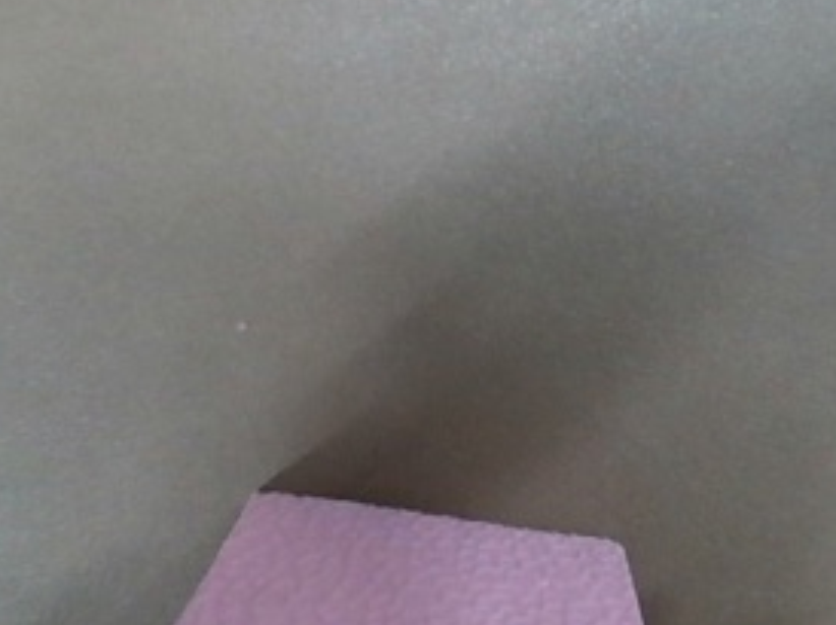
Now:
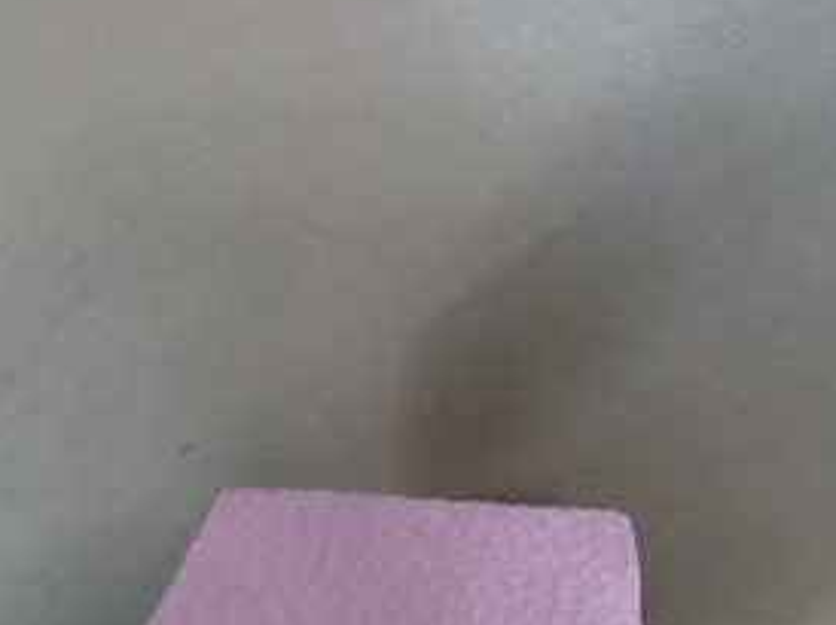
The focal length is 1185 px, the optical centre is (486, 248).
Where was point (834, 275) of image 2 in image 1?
[604, 362]
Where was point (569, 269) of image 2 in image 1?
[303, 365]
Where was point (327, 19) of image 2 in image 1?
[14, 92]
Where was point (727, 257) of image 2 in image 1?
[482, 346]
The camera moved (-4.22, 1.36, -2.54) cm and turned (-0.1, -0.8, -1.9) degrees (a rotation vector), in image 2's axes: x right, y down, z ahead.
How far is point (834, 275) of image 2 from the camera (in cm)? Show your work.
In image 1: (604, 362)
Lens distortion: small
With the camera's turn undone = (604, 362) rotated by (0.1, 0.8, 1.9) degrees = (617, 364)
Parallax in x = 617 - 834 = -217 px
Pixels from centre = 617 - 486 = 131 px
Depth = (focal length * move right - pixels from centre * move ahead) / parallax = (1185 * (-4.22) - 131 * (-2.54)) / (-217) = (-5000.7 - (-332.74)) / (-217) = -4667.96 / (-217) = 21.5 cm
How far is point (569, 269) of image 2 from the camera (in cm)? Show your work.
In image 1: (303, 365)
Lens distortion: small
With the camera's turn undone = (303, 365) rotated by (0.1, 0.8, 1.9) degrees = (316, 357)
Parallax in x = 316 - 569 = -253 px
Pixels from centre = 316 - 486 = -170 px
Depth = (focal length * move right - pixels from centre * move ahead) / parallax = (1185 * (-4.22) - (-170) * (-2.54)) / (-253) = (-5000.7 - 431.8) / (-253) = -5432.5 / (-253) = 21.5 cm
